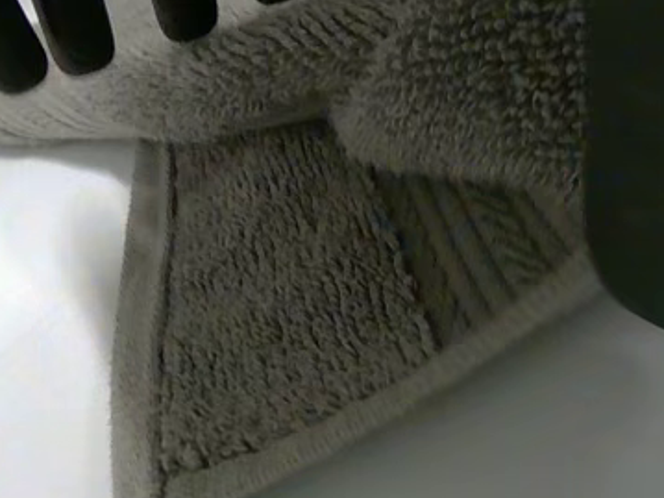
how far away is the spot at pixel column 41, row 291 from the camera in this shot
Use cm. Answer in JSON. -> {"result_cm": 20.8}
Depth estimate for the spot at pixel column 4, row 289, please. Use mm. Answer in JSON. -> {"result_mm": 218}
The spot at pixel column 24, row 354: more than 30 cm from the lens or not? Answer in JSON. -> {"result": false}
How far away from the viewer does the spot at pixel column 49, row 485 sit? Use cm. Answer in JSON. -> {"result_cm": 15.8}
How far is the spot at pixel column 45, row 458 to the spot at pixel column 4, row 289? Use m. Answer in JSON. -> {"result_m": 0.073}
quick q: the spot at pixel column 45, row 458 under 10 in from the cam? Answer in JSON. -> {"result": true}
